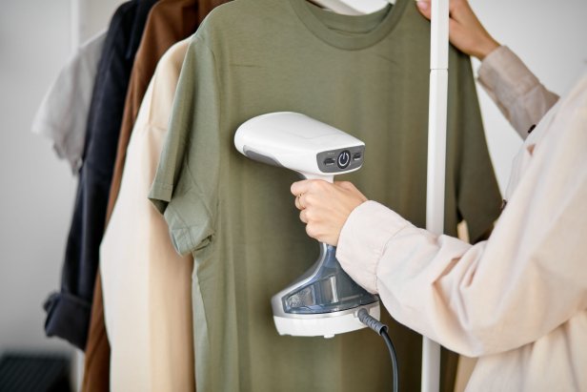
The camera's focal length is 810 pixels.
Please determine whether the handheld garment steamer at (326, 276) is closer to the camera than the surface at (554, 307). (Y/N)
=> N
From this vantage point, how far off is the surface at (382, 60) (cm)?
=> 108.6 cm
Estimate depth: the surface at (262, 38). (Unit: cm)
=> 99.5 cm
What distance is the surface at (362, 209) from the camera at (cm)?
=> 92.1 cm
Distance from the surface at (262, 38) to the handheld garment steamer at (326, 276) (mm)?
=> 301 mm
